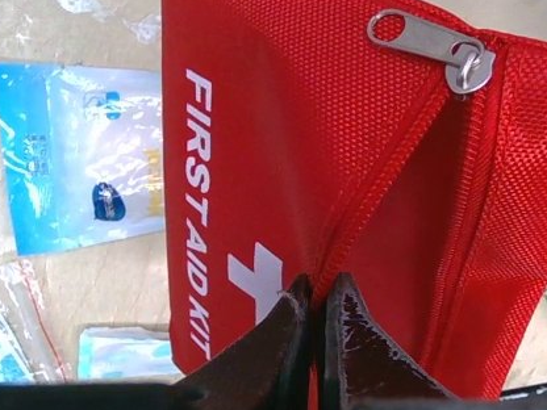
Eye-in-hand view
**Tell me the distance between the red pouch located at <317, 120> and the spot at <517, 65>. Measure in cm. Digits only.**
4.4

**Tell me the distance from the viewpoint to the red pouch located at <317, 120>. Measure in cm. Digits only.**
12.5

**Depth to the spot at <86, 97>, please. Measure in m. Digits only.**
0.296

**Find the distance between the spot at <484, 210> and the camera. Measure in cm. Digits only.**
11.4

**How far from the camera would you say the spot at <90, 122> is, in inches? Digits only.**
11.7

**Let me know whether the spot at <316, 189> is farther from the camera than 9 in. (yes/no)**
No

